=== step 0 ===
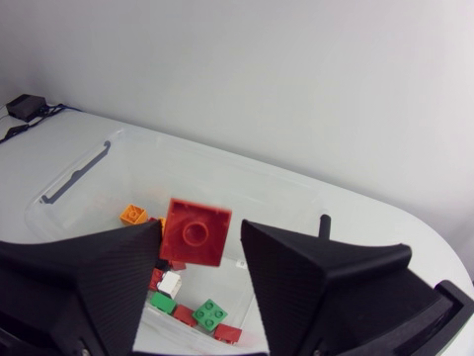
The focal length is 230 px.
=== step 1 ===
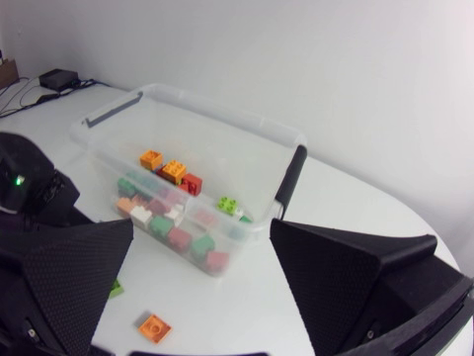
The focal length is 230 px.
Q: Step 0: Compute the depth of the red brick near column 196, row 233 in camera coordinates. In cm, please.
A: Depth: 12.0 centimeters.
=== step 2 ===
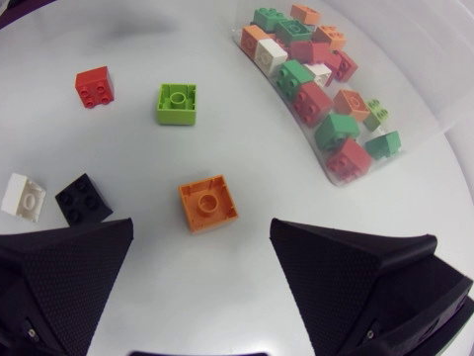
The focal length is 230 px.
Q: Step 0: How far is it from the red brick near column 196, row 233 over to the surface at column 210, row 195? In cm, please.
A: About 16.4 centimeters.
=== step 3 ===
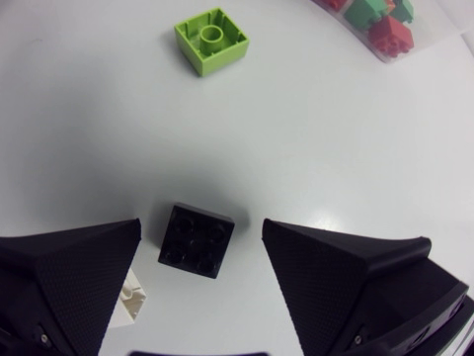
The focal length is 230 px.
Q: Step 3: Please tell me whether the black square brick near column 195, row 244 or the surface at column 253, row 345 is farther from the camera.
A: I'd go with the surface at column 253, row 345.
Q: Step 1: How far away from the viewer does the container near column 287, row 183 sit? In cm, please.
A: Approximately 21.1 centimeters.
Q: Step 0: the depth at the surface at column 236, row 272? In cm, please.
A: It's 33.3 centimeters away.
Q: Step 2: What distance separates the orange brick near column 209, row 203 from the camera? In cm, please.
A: Roughly 14.9 centimeters from the viewpoint.
